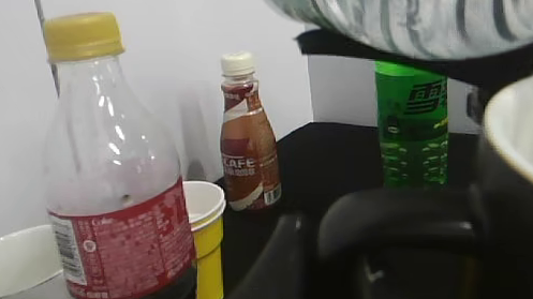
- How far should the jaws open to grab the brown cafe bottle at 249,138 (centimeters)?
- 5.1 centimeters
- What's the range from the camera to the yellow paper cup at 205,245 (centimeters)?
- 37.4 centimeters
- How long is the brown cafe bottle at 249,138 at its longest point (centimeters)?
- 15.8 centimeters
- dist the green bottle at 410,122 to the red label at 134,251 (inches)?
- 11.0 inches
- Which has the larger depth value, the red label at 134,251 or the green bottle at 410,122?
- the green bottle
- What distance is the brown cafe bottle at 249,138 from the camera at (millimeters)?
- 511 millimeters
